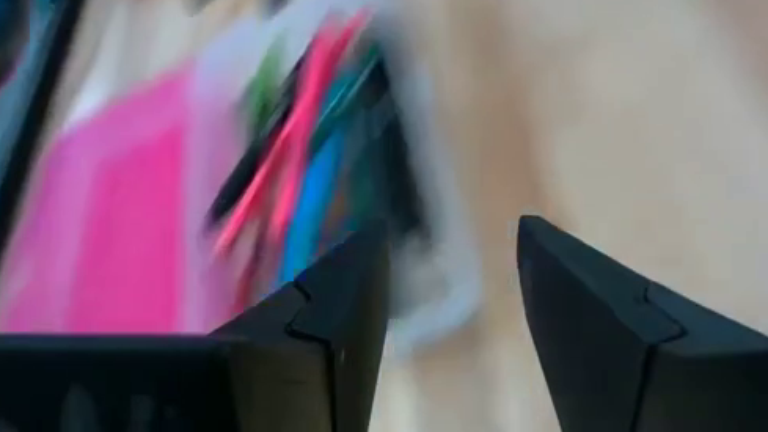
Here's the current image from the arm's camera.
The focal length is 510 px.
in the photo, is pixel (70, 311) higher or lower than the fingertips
lower
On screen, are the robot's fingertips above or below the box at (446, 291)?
above
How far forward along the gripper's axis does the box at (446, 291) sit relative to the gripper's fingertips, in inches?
3.6 in
